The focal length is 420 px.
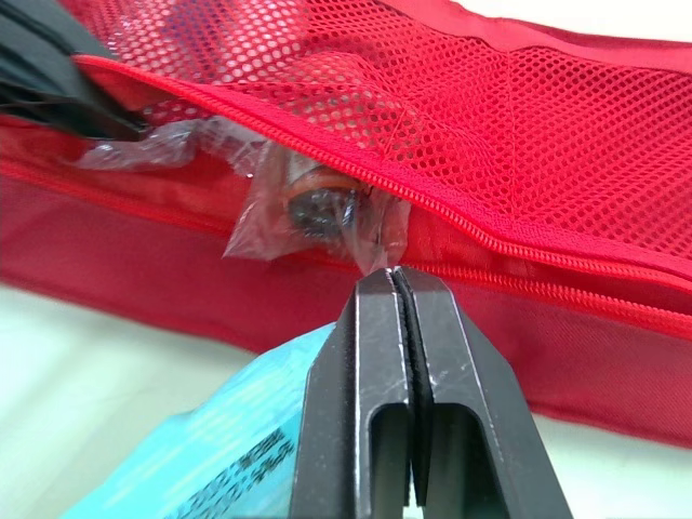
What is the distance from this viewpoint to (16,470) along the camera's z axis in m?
0.113

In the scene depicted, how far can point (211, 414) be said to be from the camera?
0.302ft

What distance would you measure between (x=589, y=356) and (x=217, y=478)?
107 millimetres

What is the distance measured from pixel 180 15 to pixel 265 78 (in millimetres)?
46

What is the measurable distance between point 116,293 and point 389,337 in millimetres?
108

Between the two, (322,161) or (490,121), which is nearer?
(322,161)

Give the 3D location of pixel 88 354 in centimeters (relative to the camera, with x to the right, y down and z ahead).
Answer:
(-8.0, 2.9, 12.8)

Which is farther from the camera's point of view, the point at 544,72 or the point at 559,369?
the point at 544,72

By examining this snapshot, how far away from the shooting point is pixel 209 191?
139mm

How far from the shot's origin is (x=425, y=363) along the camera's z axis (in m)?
0.063

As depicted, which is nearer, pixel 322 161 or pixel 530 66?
pixel 322 161

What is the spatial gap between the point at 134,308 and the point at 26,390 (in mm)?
37

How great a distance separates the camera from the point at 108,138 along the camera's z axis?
0.420 ft

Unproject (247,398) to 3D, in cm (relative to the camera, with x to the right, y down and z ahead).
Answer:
(-2.2, 3.1, 9.4)

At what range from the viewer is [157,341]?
0.131m

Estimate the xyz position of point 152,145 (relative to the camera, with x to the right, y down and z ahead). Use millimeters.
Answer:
(-65, -38, 139)

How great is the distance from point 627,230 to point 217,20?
15.6 centimetres

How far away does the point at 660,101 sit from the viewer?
0.159 metres

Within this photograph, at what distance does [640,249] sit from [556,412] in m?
0.055

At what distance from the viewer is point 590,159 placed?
146 millimetres

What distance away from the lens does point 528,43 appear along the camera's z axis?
0.572 ft
